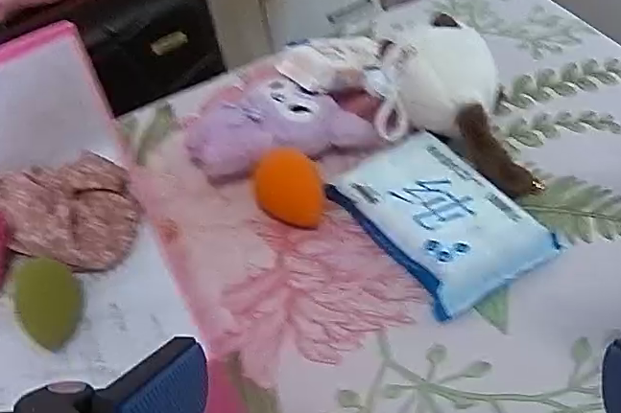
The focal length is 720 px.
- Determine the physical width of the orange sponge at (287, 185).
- About 4.3 centimetres.
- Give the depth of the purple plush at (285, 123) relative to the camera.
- About 45.2 centimetres.
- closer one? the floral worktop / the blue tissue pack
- The floral worktop.
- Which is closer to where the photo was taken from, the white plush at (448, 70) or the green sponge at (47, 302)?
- The green sponge.
